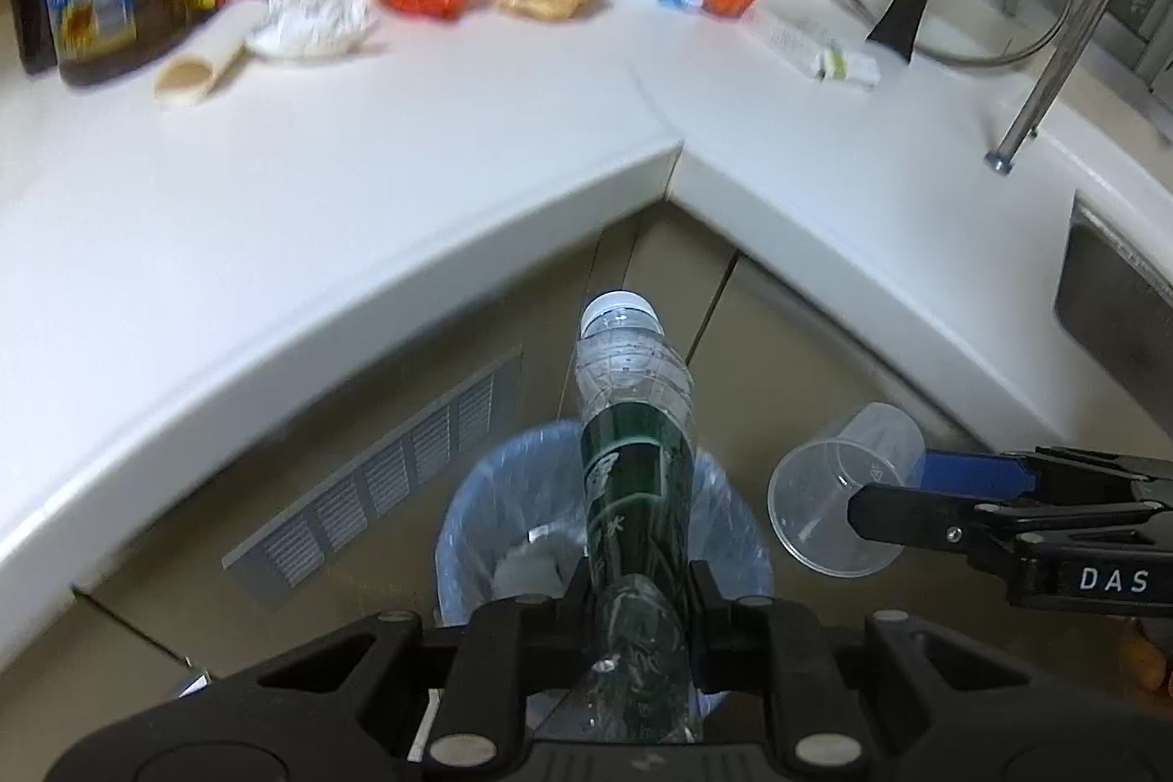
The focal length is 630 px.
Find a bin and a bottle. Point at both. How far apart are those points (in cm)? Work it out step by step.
Bin: at (488, 511), depth ≈ 46.1 cm
Bottle: at (634, 461), depth ≈ 13.7 cm
Offset across the image ≈ 13.2 cm
Depth offset = 46.1 − 13.7 = 32.4 cm
Distance = √(offset across the image² + depth offset²) = √(13.2² + 32.4²) = 35.0 cm
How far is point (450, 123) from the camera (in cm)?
29.1
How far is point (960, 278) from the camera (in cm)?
32.6
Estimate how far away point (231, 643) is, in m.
0.308
